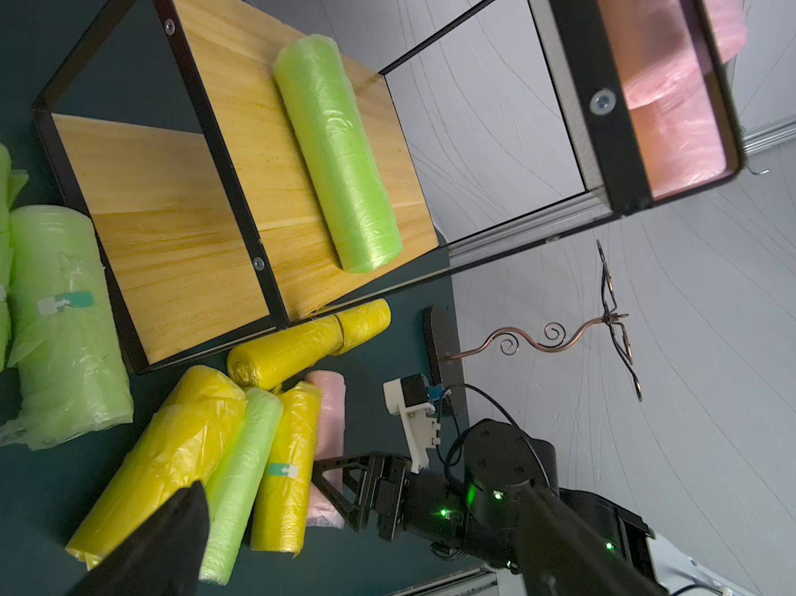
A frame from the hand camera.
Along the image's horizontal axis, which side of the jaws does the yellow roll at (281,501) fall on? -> Left
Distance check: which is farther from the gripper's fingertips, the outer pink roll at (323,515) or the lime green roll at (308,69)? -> The outer pink roll
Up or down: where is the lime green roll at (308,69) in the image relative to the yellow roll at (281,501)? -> Up
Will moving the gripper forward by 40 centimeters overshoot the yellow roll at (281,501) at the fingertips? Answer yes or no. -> Yes
